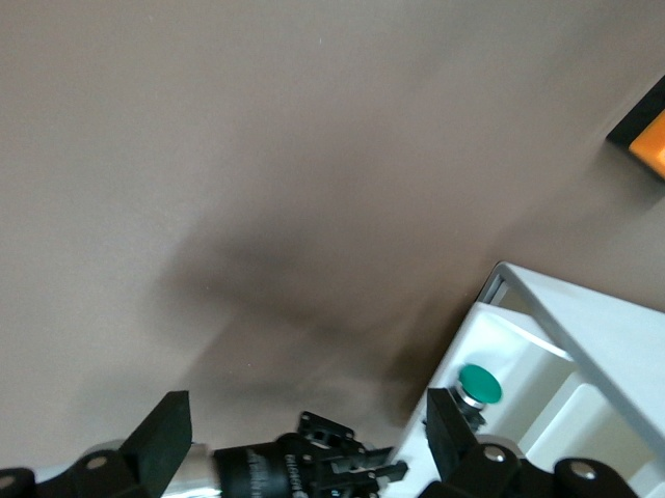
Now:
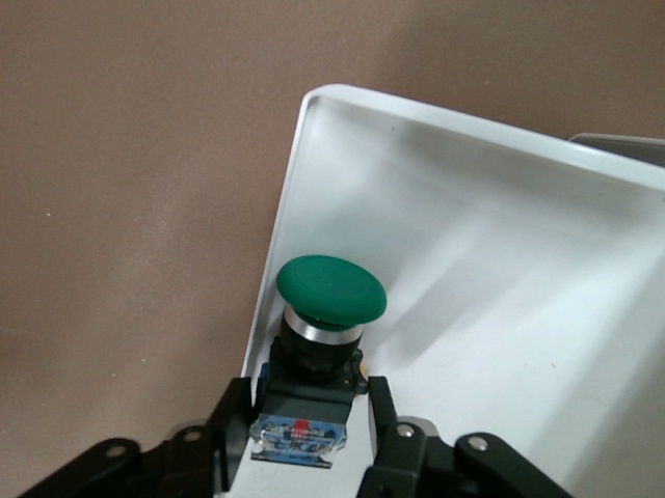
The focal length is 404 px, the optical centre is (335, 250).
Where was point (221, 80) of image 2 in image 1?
[313, 226]
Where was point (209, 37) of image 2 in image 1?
[308, 206]
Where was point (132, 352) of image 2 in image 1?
[244, 359]
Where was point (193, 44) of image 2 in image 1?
[300, 209]
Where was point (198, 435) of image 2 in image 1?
on the gripper
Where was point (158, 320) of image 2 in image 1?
[262, 343]
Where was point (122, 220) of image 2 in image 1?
[249, 291]
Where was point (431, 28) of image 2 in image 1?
[429, 205]
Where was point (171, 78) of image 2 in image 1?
[286, 224]
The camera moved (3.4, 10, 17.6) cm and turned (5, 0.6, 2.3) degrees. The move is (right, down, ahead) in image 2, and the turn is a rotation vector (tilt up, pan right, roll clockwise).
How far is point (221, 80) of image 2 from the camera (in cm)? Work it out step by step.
Same point in image 1: (313, 226)
Lens distortion: small
With the camera's turn undone = (313, 226) rotated by (-5, -0.6, -2.3) degrees = (309, 262)
Disparity in y = 262 - 80 = 182 px
Pixels from centre = 262 - 250 = 12 px
Depth = (focal length * move down - pixels from centre * move ahead) / disparity = (404 * 10 - 12 * 17.6) / 182 = (4040 - 211.2) / 182 = 3828.8 / 182 = 21.0 cm
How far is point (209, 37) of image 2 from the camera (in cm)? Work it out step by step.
Same point in image 1: (308, 206)
Lens distortion: small
With the camera's turn undone = (308, 206) rotated by (-5, -0.6, -2.3) degrees = (303, 243)
Disparity in y = 243 - 37 = 206 px
Pixels from centre = 243 - 250 = -7 px
Depth = (focal length * move down - pixels from centre * move ahead) / disparity = (404 * 10 - (-7) * 17.6) / 206 = (4040 - (-123.2)) / 206 = 4163.2 / 206 = 20.2 cm
